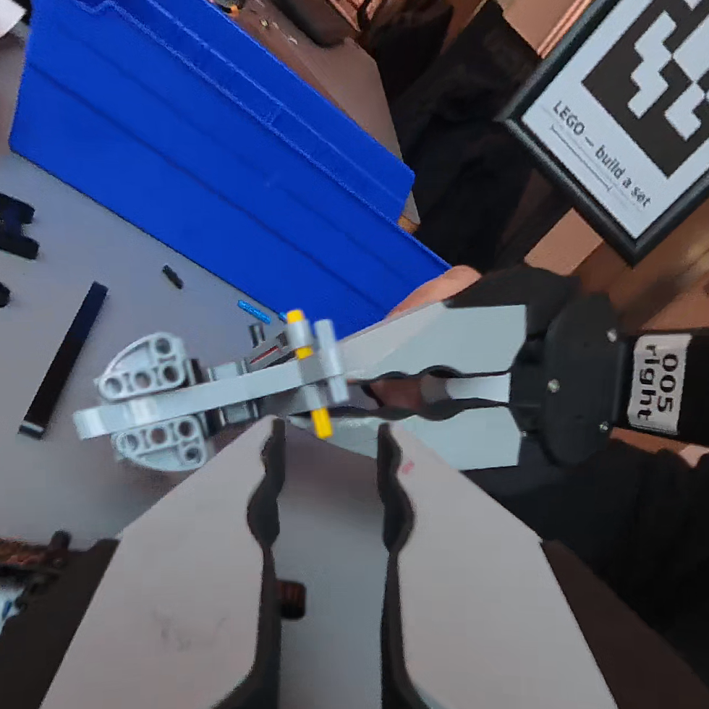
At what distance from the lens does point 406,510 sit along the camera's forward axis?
9.8 cm

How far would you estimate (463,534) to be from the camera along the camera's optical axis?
0.300 ft

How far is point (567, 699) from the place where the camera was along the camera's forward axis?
0.206 ft

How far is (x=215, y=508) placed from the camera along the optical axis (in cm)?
9.6

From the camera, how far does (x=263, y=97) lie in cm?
55.1

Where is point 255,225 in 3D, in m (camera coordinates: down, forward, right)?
(-0.073, 0.399, -0.065)

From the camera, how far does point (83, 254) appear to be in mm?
340

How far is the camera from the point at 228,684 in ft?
0.21

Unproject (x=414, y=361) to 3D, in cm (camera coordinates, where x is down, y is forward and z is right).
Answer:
(0.7, 21.0, 2.0)

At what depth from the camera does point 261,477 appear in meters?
0.10

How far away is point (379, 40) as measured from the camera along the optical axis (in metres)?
2.96
